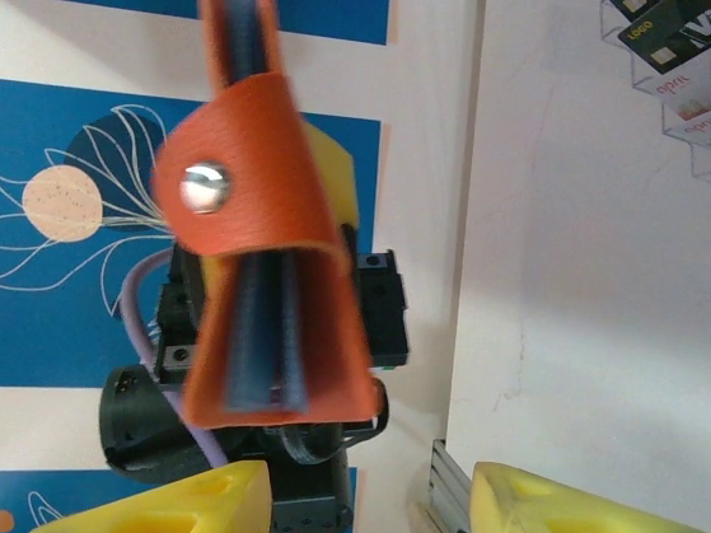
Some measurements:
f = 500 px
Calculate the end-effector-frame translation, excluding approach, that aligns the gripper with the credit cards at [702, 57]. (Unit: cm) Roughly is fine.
17 cm right, then 7 cm up

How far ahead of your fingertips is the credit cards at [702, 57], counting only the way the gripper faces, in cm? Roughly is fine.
21 cm

